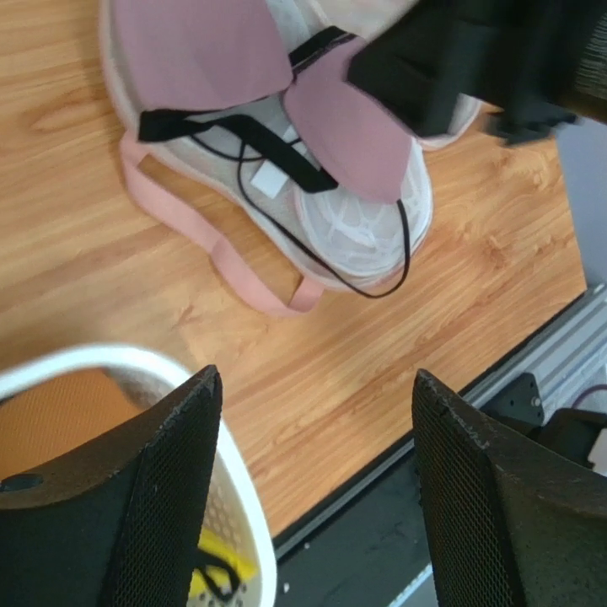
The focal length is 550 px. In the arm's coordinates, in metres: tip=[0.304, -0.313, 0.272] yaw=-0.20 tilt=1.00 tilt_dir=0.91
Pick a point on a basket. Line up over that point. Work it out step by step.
Basket: at (147, 372)
Going straight down, the gripper lands at: (94, 328)
Offset right in the picture ≈ 0.009 m
Offset up in the picture ≈ -0.021 m
Picture right, in the arm's axes = (cos(yaw), sin(yaw)) = (cos(-0.20), sin(-0.20)) = (0.980, -0.199)
Picture up, in the arm's axes = (-sin(yaw), cos(yaw)) = (0.199, 0.980)
Move = offset right · picture right + offset up · picture up = 0.009 · (0.980, -0.199) + (-0.021) · (0.199, 0.980) = (0.005, -0.022) m
Goal = tip + move = (0.304, -0.313) + (0.005, -0.022) = (0.309, -0.335) m
Distance to move = √(0.005² + (-0.022)²) = 0.023 m
Lined up before moving (within 0.02 m)? 0.023 ≥ 0.02, so no
